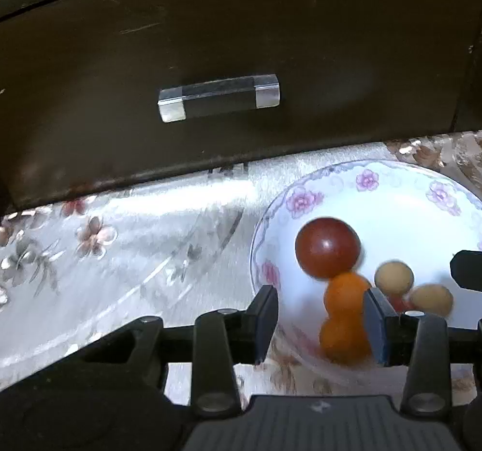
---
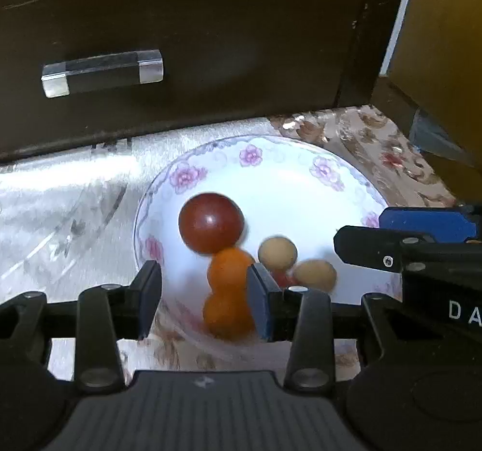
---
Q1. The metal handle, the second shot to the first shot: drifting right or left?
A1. right

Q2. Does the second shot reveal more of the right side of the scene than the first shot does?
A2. yes

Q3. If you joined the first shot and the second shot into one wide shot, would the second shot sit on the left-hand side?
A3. no

